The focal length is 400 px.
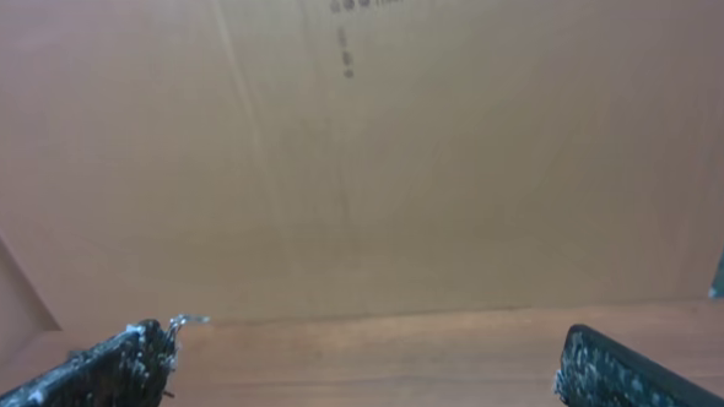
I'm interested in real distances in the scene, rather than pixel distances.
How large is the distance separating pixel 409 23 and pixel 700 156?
0.51 meters

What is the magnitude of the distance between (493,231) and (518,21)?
360 mm

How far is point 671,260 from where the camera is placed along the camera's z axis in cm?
71.3

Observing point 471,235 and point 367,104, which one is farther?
point 471,235

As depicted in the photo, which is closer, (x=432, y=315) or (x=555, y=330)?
(x=555, y=330)

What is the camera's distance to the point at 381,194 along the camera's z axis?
28.74 inches

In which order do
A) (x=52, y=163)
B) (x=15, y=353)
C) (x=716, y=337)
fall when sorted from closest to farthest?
1. (x=716, y=337)
2. (x=52, y=163)
3. (x=15, y=353)

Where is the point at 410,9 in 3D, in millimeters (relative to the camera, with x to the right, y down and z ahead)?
(71, -283, 570)

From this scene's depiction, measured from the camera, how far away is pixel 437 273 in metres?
0.80

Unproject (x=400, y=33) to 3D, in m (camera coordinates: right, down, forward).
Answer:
(0.058, -0.255, 0.589)

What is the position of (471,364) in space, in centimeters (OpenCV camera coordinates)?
(19.9, 29.2, 71.8)

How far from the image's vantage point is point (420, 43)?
1.942 ft

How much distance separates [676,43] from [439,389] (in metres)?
0.64

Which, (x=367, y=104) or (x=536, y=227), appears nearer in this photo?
(x=367, y=104)

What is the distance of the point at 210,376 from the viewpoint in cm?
81.1

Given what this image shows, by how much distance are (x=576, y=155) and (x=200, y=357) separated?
0.84 m

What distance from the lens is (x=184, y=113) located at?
2.312 feet

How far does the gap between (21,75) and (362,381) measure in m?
0.82

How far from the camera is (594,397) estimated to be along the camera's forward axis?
82 mm

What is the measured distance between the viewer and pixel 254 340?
0.88 metres

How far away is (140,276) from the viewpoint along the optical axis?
0.92 m

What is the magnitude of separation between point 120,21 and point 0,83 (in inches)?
11.46

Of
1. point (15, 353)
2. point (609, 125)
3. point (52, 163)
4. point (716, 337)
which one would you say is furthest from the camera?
point (15, 353)
